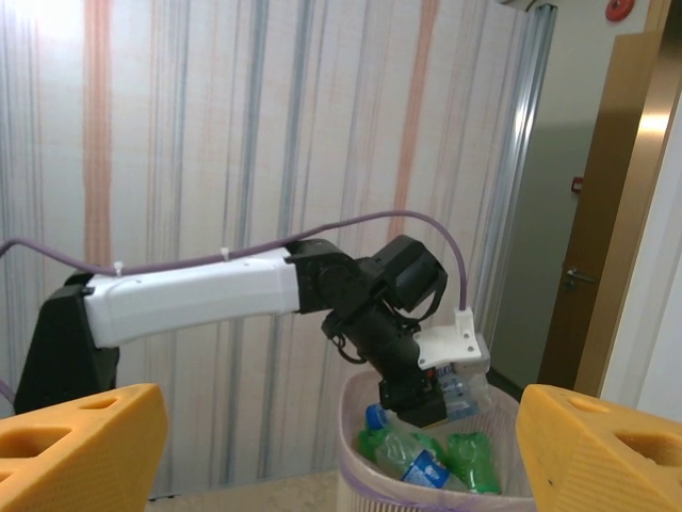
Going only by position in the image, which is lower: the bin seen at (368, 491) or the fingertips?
In the image, the bin seen at (368, 491) appears lower than the fingertips.
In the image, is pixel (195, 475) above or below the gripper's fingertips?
In the image, pixel (195, 475) is below the gripper's fingertips.
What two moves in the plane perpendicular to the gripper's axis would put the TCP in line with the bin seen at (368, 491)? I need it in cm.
It's 3 cm to the right and 33 cm down.
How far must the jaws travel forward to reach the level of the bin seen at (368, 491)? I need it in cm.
20 cm.
